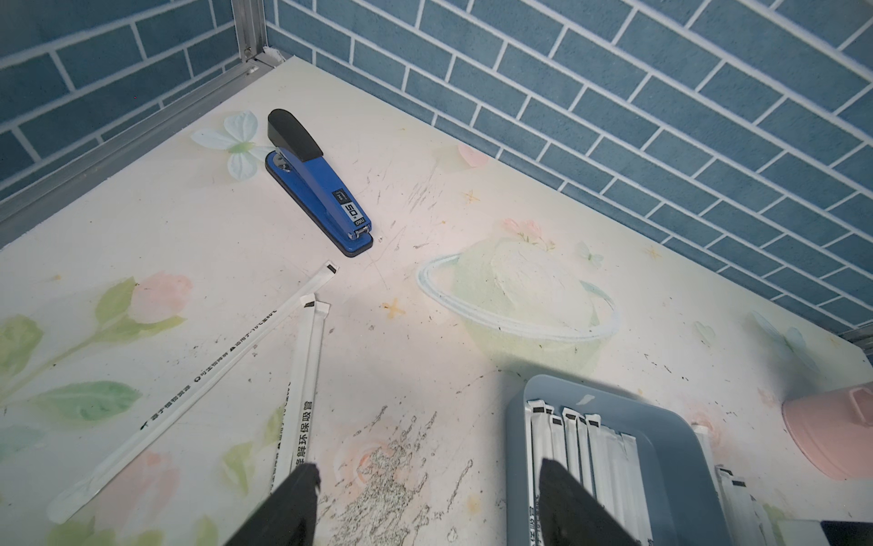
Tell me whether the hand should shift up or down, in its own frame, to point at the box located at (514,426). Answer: down
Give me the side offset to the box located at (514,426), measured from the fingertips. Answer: right 8cm
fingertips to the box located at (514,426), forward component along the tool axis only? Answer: 12cm
